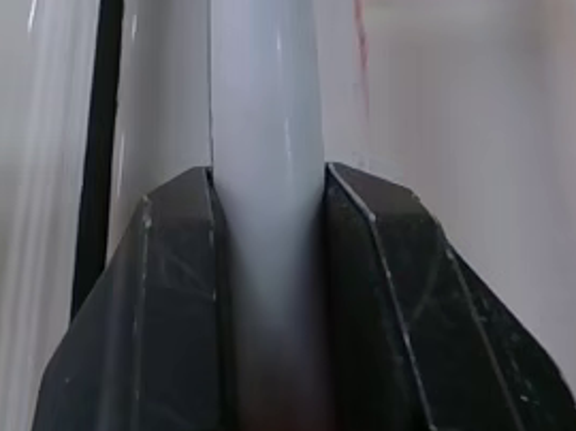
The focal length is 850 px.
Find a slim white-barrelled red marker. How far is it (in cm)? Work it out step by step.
Location: (263, 24)
Endpoints: (212, 101), (319, 94)
Apparent size = sqrt((319 - 212)**2 + (101 - 94)**2) = 107 px
True size ~ 1.2 cm
Distance = focal length * true size / apparent size = 850 * 1.2 / 107 = 9.5 cm
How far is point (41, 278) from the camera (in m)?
0.146
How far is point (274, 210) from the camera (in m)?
0.089
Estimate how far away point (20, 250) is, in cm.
15.0
